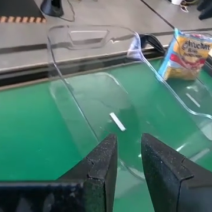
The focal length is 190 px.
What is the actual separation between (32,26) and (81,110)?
181.8 centimetres

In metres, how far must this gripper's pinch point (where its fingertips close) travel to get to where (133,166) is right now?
0.201

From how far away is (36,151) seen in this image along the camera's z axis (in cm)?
26.7

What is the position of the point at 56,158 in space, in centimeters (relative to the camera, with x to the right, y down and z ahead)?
(-6.9, 7.4, 26.8)

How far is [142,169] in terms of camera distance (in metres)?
0.296

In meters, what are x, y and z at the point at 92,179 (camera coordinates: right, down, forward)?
(-0.004, 0.022, 0.058)

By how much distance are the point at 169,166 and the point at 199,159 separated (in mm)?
322

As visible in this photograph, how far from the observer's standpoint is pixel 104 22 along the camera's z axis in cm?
233.6

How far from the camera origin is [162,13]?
3.130m

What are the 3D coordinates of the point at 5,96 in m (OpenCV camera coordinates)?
(-0.160, -0.014, 0.308)

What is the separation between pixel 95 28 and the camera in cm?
32.8

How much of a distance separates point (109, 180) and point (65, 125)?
0.252 metres

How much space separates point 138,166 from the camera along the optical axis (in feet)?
0.971

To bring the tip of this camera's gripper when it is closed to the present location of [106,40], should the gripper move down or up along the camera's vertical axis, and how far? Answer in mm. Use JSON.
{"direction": "up", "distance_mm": 142}

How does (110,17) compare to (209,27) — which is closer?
(110,17)

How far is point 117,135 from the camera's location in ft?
1.057

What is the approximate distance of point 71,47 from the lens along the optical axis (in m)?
0.324

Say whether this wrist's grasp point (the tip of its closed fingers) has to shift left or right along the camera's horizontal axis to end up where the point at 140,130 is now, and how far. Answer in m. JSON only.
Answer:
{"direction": "right", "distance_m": 0.049}

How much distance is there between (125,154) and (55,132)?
0.115 metres

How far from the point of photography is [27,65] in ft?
1.142

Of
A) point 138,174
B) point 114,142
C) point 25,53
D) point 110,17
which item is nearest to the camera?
point 114,142

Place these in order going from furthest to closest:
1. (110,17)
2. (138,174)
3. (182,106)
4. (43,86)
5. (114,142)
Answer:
(110,17), (182,106), (43,86), (138,174), (114,142)

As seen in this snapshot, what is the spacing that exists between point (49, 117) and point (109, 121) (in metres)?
0.100

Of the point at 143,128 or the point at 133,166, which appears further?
the point at 143,128

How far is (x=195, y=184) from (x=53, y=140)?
0.835 feet

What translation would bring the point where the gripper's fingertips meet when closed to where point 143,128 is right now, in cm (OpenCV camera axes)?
(5.6, 2.2, 23.9)

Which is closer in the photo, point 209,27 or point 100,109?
point 100,109
